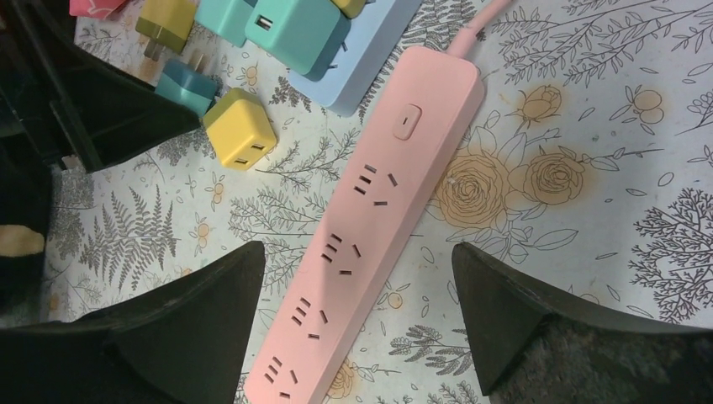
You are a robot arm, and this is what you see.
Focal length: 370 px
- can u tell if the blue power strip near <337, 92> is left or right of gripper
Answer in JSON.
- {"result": "left"}
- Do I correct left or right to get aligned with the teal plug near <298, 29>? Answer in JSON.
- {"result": "left"}
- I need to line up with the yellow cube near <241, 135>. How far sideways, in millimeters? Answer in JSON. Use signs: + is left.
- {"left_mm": 81}
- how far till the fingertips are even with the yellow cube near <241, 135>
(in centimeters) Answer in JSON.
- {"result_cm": 11.5}
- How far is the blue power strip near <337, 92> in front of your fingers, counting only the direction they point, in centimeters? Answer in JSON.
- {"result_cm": 10.7}
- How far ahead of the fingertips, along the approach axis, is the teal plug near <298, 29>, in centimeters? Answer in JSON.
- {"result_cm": 10.8}
